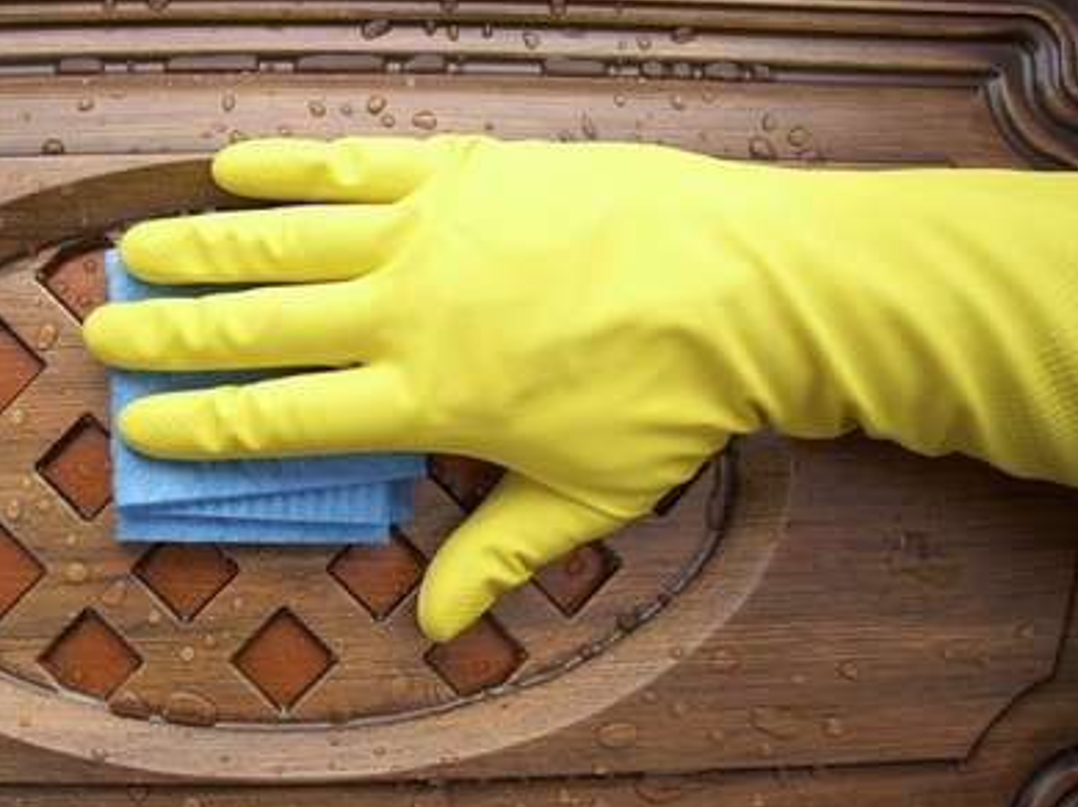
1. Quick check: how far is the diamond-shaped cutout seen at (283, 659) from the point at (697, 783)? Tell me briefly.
5.0 inches or so.
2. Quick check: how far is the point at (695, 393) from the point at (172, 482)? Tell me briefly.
5.9 inches or so.
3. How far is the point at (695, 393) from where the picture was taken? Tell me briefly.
About 21.4 inches from the camera.
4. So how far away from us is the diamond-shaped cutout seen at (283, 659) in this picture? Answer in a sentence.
It's about 22.4 inches away.
